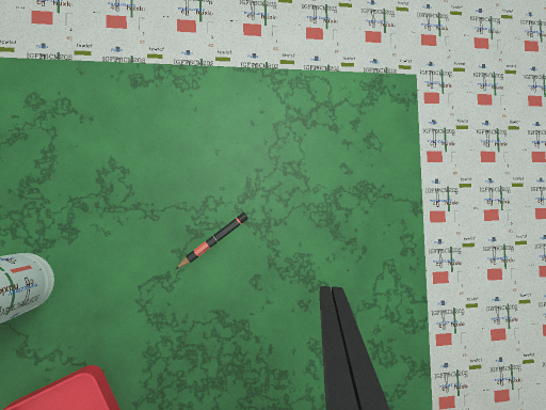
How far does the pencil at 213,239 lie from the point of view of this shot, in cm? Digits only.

33.4

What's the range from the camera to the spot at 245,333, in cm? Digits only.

34.3

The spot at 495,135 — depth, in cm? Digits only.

138.6

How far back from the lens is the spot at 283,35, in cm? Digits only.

126.9

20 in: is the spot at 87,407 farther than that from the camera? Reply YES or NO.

NO.

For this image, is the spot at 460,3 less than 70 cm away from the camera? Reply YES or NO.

NO.

